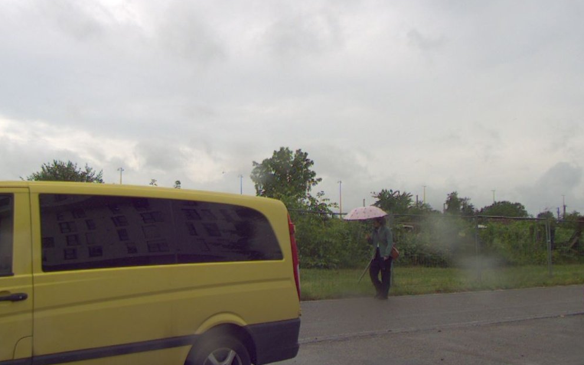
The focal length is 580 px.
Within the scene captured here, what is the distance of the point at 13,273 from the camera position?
12.6 feet

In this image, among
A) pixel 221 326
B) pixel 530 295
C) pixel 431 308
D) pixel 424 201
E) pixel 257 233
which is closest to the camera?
pixel 221 326

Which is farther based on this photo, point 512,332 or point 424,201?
point 424,201

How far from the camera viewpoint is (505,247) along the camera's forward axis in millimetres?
33535

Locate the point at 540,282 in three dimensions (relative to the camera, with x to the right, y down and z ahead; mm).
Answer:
(6977, 2789, 17784)

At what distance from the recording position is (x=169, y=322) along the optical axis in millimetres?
4580

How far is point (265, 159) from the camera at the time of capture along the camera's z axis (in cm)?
7958

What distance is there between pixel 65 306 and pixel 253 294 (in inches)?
68.9

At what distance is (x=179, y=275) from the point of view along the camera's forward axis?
15.4 feet

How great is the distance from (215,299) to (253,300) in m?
0.40

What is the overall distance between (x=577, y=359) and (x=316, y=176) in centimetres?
7348

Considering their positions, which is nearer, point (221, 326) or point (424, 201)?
point (221, 326)

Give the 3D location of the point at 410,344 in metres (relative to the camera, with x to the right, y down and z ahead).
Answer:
(1.58, 2.14, 8.17)

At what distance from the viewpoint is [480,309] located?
461 inches

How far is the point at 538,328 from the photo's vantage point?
1004 cm

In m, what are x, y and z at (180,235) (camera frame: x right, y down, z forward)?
(-0.93, 0.42, 4.71)

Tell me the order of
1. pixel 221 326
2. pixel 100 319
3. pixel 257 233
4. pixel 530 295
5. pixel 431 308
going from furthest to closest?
pixel 530 295 → pixel 431 308 → pixel 257 233 → pixel 221 326 → pixel 100 319

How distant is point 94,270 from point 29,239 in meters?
0.53

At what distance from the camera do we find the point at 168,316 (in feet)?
15.1

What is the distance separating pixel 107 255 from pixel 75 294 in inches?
15.2

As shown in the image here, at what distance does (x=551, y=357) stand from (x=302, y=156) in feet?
240

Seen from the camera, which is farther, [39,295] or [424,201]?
[424,201]

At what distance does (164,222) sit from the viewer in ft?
15.4
